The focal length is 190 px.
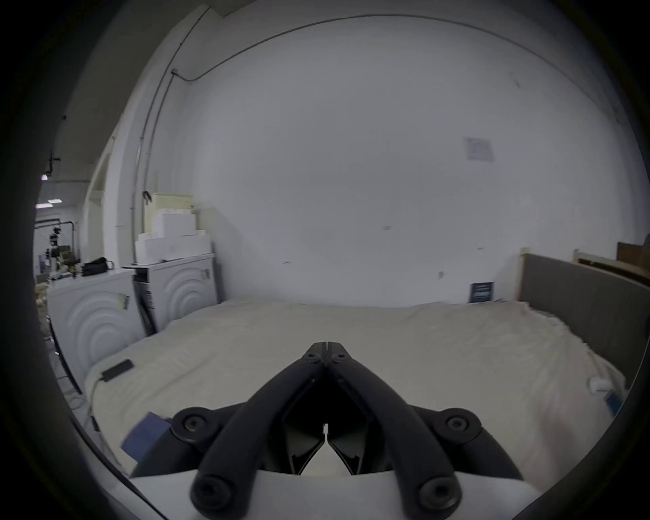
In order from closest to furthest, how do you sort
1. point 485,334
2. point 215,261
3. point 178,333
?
1. point 485,334
2. point 178,333
3. point 215,261

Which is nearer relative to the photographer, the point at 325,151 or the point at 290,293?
the point at 325,151

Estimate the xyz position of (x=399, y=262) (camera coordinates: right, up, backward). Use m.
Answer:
(0.439, -0.013, -1.079)

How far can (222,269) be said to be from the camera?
1.446 metres

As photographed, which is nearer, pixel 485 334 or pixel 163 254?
pixel 485 334

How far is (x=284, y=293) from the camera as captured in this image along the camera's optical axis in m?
1.304

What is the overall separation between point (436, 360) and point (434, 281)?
24.54 inches

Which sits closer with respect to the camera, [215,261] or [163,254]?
[163,254]

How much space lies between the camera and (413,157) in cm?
96.5

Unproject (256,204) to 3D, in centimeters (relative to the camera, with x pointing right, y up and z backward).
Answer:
(-49.2, 40.2, -128.3)

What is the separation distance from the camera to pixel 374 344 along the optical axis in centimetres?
68.4

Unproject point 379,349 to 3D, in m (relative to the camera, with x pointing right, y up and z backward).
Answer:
(0.201, -0.329, -0.647)

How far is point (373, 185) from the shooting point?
3.472ft

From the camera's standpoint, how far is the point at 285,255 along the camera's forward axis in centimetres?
127.0

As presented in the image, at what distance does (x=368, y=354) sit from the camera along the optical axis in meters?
0.617

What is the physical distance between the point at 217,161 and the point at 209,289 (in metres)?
1.074

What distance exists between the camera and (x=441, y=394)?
37.1cm

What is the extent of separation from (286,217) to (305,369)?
1225mm

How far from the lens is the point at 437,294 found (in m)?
1.038

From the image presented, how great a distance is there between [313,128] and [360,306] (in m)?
1.219

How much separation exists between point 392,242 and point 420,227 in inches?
7.69

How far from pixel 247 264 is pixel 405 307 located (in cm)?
112.8

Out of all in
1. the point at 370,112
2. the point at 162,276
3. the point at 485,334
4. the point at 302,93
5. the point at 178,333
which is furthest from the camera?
the point at 302,93
